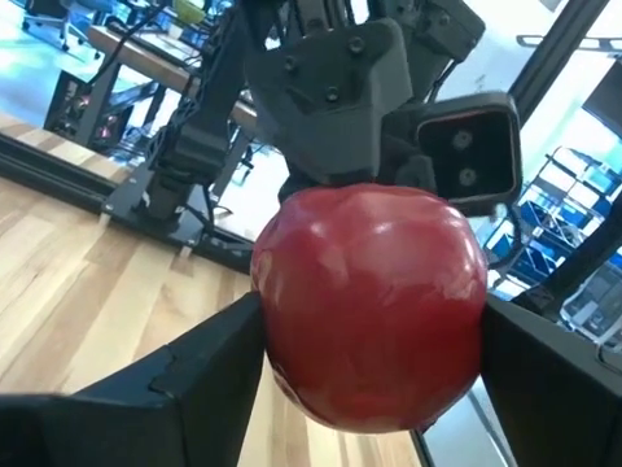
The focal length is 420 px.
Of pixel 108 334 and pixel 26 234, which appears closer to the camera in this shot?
pixel 108 334

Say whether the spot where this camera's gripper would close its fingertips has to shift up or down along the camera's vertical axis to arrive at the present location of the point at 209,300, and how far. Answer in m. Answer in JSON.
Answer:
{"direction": "down", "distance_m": 0.063}

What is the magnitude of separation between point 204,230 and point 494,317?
56.1 cm

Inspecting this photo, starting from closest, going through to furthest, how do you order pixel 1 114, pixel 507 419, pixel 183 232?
pixel 507 419 → pixel 183 232 → pixel 1 114

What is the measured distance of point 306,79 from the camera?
0.515 ft

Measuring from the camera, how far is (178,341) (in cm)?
7.7

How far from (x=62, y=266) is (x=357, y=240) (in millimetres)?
454

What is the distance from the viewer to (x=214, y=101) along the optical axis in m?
0.502

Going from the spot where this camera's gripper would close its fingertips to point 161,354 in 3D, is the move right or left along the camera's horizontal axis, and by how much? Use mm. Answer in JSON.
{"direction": "left", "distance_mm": 42}

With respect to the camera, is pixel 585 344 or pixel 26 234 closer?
pixel 585 344

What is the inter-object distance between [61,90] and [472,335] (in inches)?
107.63

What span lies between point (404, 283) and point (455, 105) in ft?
0.458

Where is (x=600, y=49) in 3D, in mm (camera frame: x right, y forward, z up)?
(2769, 3819, 1754)

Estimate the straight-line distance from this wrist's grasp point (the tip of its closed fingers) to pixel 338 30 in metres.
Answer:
0.107

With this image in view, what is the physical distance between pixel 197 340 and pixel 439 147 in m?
0.163

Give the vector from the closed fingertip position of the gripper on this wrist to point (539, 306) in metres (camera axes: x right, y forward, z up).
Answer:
(0.370, 0.574, -0.104)

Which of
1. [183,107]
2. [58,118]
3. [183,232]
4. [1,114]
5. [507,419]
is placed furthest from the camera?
[58,118]

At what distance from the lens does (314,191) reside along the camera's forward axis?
107 millimetres

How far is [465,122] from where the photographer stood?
196 mm

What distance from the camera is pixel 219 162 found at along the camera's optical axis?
0.536 m

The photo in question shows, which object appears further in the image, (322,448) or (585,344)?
(322,448)

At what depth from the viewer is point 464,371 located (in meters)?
0.092

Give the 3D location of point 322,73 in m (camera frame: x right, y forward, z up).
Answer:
(0.004, 0.156, 0.059)

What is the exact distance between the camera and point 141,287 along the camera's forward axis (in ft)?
1.593

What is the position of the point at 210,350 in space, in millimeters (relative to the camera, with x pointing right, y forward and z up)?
(-17, 72, -20)

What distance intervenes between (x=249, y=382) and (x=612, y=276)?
418.6cm

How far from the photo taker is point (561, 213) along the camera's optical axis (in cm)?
431.5
